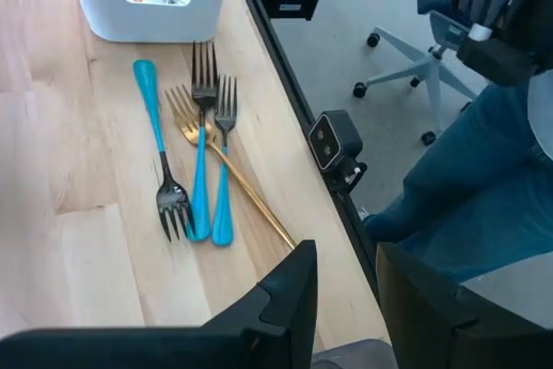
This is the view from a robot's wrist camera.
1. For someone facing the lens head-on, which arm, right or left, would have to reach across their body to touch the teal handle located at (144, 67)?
left
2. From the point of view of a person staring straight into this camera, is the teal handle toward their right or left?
right
